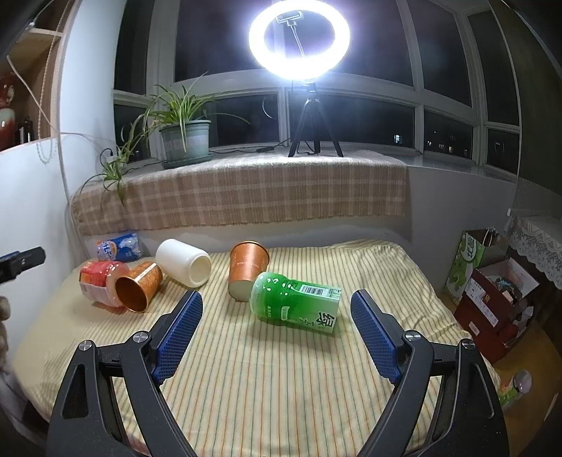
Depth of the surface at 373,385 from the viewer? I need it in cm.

about 18.3 centimeters

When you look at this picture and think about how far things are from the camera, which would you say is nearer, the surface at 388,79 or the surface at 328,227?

the surface at 328,227

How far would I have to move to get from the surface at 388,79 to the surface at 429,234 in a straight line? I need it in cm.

about 108.7 centimeters

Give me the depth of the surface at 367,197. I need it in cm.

about 45.8 centimeters

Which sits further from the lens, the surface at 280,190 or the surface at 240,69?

the surface at 240,69

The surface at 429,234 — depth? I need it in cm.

about 52.1 centimeters

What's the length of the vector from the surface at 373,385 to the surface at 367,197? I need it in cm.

about 38.6 centimeters

